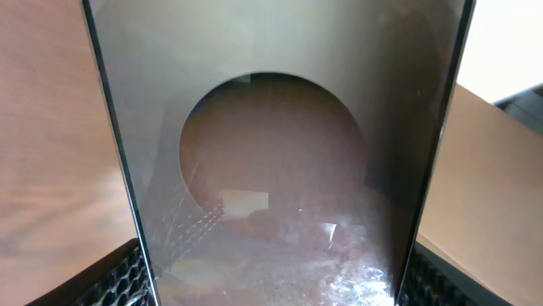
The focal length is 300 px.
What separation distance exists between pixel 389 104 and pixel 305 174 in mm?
28

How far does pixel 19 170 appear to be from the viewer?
0.655 ft

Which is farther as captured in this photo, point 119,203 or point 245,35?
point 119,203

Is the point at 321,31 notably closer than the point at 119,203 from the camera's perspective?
Yes

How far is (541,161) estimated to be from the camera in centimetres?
78.0

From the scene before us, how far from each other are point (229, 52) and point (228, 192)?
0.039 m

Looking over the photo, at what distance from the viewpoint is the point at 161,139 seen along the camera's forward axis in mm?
83

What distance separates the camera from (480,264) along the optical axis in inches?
31.53

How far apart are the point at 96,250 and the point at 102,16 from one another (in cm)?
36.3

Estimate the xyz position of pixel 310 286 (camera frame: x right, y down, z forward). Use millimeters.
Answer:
(13, 43, 98)

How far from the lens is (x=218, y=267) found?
0.323ft

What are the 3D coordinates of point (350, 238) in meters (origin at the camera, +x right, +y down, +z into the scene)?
(0.023, 0.025, 0.089)

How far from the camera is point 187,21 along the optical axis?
7.1 cm

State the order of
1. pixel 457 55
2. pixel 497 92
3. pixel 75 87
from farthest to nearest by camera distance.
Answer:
pixel 497 92, pixel 75 87, pixel 457 55

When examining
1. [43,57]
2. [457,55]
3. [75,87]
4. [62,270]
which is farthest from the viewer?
[62,270]

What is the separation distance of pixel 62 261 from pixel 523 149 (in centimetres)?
102.9

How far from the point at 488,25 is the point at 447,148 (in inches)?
14.71

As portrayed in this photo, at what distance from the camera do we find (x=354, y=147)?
0.259ft

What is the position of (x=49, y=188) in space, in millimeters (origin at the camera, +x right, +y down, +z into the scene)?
(-170, 27, 232)

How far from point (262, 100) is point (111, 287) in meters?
0.062

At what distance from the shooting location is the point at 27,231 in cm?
24.3

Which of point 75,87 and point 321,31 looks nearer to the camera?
point 321,31

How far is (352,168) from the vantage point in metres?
0.081
